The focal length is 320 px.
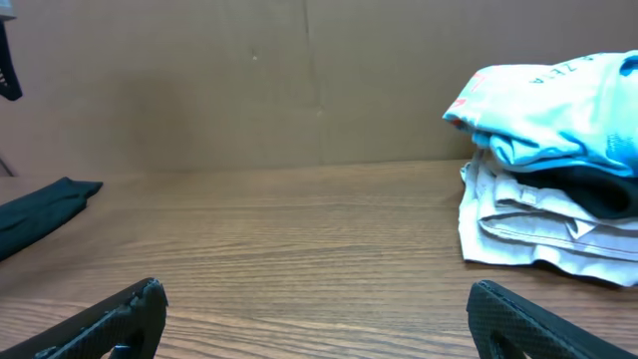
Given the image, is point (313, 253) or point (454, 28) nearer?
point (313, 253)

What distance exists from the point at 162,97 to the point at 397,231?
513 mm

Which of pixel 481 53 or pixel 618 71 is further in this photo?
pixel 481 53

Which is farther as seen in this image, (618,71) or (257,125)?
(257,125)

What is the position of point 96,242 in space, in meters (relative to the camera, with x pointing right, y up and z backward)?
(-0.338, -0.100, -0.492)

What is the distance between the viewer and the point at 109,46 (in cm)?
59.7

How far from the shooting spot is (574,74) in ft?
1.047

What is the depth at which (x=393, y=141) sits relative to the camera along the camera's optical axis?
601 millimetres

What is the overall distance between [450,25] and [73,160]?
85.3cm

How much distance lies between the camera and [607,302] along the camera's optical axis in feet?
0.941

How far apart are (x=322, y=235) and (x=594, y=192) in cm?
29.2

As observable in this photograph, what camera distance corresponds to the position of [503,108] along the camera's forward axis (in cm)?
34.1

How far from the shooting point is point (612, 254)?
28.2 cm

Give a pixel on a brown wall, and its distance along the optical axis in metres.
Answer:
(249, 80), 0.586 metres

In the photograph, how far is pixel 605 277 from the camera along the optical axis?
0.286m

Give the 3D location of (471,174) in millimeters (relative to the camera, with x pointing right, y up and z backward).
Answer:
(216, 6, -448)

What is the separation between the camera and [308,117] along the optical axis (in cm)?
60.4
